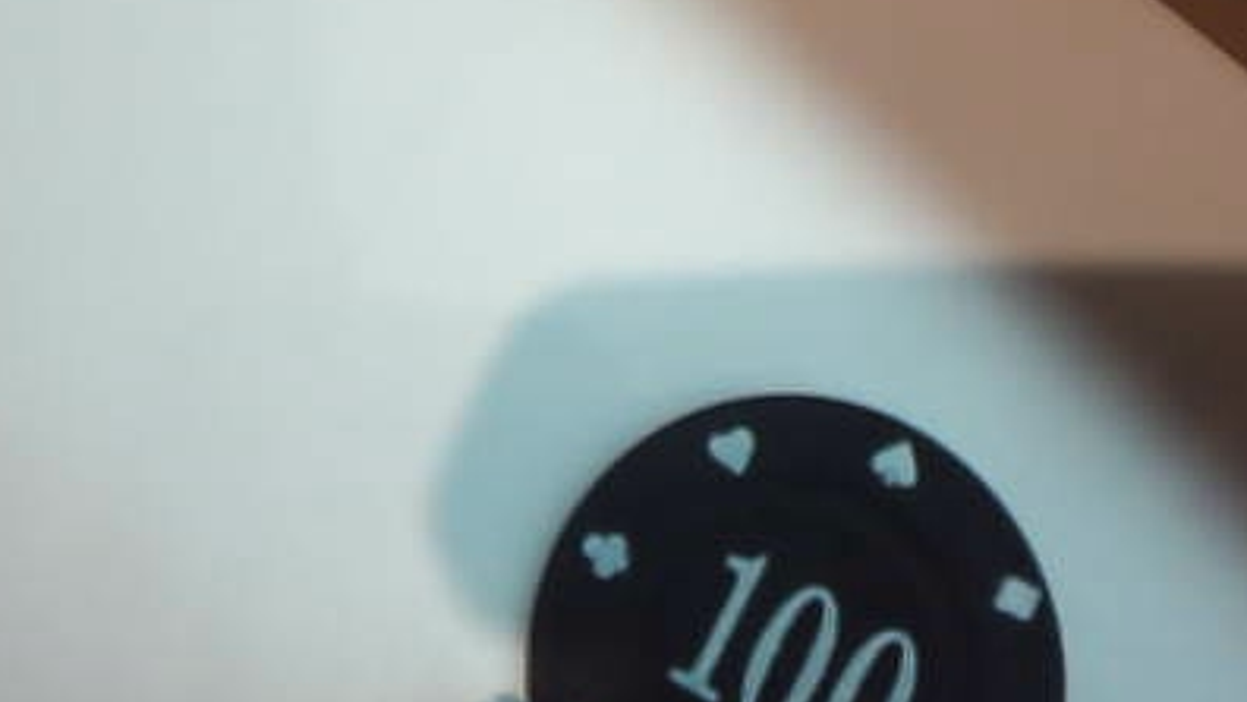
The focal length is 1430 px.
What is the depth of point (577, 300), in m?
0.116
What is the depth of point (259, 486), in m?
0.115
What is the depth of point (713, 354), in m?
0.112
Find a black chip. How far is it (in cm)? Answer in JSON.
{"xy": [798, 643], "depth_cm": 10.3}
